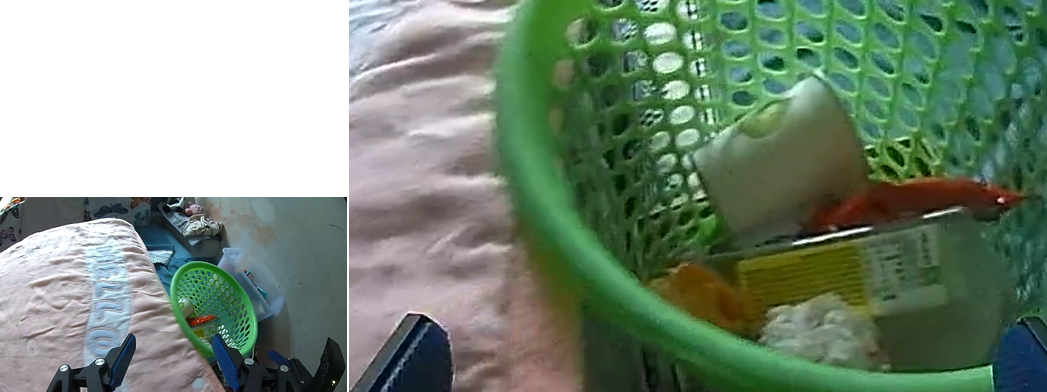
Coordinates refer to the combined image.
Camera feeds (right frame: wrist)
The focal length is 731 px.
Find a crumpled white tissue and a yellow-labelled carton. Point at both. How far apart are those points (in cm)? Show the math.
Crumpled white tissue: at (818, 332), depth ≈ 29.2 cm
Yellow-labelled carton: at (872, 278), depth ≈ 31.8 cm
Offset across the image ≈ 3.2 cm
Depth offset = 31.8 - 29.2 = 2.6 cm
Straight-line distance = √(offset across the image² + depth offset²) = √(3.2² + 2.6²) = 4.1 cm
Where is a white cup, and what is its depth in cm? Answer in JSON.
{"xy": [783, 149], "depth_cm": 38.0}
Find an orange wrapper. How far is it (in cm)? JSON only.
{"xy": [907, 204], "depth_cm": 33.7}
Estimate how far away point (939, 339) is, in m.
0.306
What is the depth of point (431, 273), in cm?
20.8
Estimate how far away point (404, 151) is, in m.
0.243
